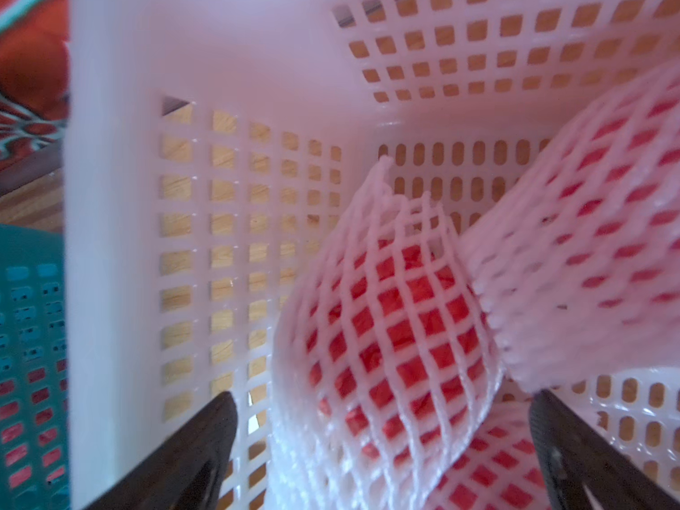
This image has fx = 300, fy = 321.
### Euclidean distance, fingertips → the netted apple at (397, 345), in metres?
0.025 meters

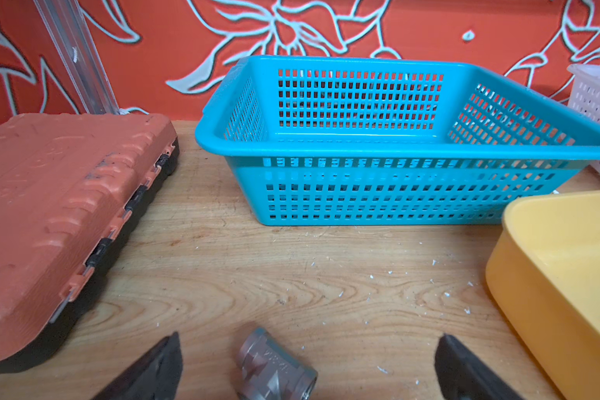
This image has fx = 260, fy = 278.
### Euclidean distance, fingertips → the yellow plastic tub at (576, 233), in metres?
0.283 meters

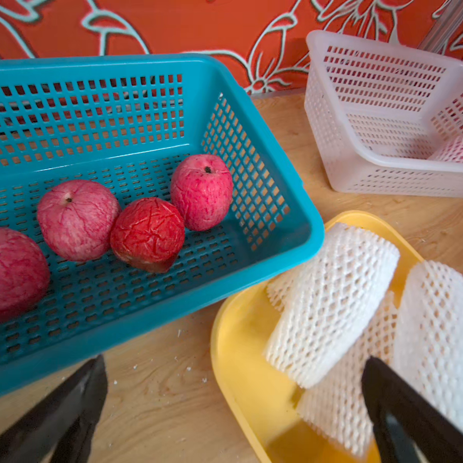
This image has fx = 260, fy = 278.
### Euclidean distance, fingertips → the teal basket at (61, 112), in metres?
0.301 meters

